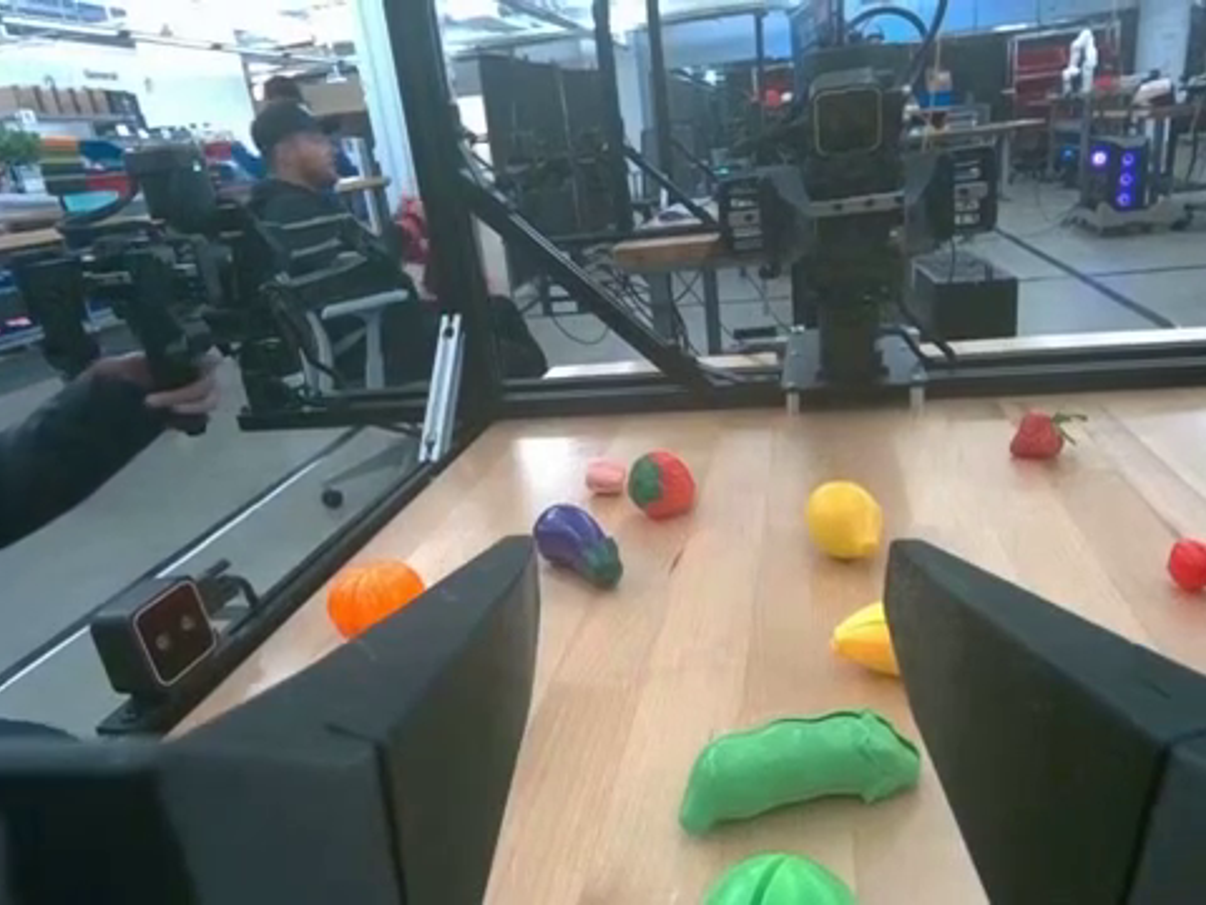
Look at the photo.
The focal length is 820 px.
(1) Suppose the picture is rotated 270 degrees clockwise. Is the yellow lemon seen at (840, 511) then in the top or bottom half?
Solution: Top.
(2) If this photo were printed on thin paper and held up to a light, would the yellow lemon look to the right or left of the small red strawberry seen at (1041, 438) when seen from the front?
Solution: Left.
